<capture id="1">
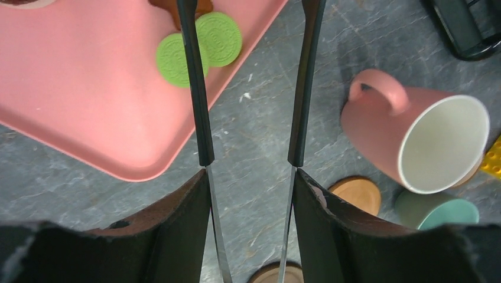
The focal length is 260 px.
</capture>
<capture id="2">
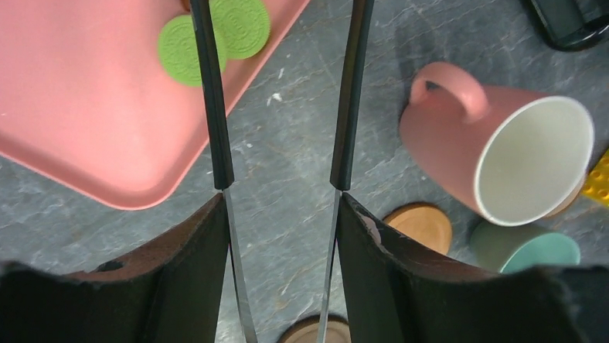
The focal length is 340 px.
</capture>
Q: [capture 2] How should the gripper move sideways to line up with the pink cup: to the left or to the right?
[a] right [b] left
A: [a]
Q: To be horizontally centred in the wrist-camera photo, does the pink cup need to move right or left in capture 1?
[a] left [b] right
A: [a]
